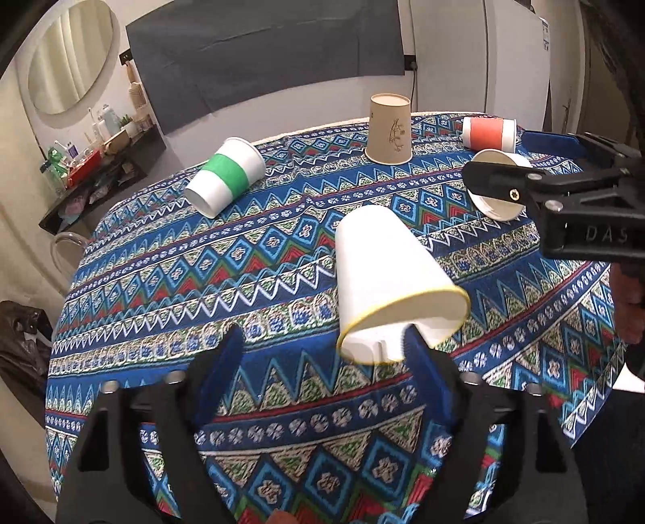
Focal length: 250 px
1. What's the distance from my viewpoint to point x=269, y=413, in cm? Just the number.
13.7
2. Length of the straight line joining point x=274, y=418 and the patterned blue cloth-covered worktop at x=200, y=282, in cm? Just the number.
14.6
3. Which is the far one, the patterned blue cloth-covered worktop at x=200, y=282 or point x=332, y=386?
patterned blue cloth-covered worktop at x=200, y=282
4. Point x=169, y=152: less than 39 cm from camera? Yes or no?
No.
